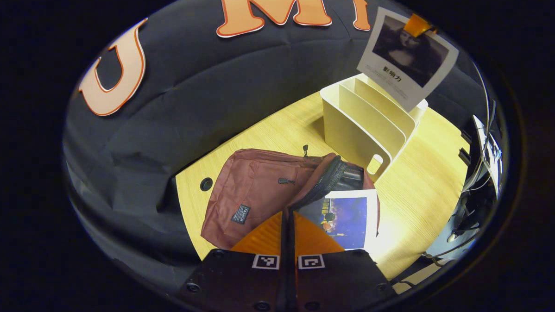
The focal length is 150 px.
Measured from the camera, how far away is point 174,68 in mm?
218

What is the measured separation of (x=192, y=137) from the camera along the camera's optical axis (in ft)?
1.378

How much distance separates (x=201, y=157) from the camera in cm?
52.8

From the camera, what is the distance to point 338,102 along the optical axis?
38.1 centimetres

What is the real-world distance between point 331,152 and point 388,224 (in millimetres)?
295

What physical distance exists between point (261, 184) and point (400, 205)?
1.194 feet

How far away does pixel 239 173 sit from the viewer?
337 millimetres

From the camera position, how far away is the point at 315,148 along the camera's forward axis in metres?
0.451

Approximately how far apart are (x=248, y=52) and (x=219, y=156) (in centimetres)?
40.0

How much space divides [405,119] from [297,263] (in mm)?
440

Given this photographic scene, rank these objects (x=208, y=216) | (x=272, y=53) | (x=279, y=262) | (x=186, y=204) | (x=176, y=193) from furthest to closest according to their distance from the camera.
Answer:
(x=176, y=193) → (x=186, y=204) → (x=272, y=53) → (x=208, y=216) → (x=279, y=262)

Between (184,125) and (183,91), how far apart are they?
0.119 metres

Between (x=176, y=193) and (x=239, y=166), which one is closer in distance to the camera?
(x=239, y=166)

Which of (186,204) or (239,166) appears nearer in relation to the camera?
(239,166)

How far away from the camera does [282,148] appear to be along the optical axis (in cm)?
47.8

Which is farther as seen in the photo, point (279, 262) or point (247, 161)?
point (247, 161)

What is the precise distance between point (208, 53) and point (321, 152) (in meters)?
0.442

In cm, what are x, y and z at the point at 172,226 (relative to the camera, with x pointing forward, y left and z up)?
(40.2, 41.1, -30.7)

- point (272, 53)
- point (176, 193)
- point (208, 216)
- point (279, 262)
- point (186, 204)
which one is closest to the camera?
point (279, 262)

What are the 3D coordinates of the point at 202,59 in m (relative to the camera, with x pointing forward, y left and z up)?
(0.243, 0.178, 0.256)

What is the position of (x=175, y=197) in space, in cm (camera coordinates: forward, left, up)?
(47.3, 41.1, -18.8)

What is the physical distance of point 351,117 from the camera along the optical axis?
38.1 centimetres

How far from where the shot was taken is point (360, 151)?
0.317 m
